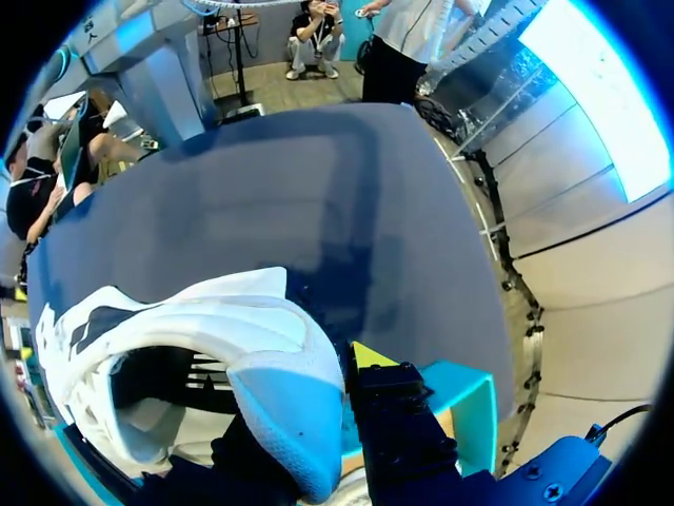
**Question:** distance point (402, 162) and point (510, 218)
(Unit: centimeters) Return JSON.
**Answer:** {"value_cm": 144.4}

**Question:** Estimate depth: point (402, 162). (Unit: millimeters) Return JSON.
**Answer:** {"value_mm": 472}

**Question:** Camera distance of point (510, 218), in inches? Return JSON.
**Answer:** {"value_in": 51.1}

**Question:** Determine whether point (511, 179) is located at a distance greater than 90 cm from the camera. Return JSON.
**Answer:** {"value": true}

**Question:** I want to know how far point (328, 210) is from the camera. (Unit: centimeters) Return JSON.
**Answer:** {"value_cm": 41.3}

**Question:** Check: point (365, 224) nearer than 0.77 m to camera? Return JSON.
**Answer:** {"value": true}

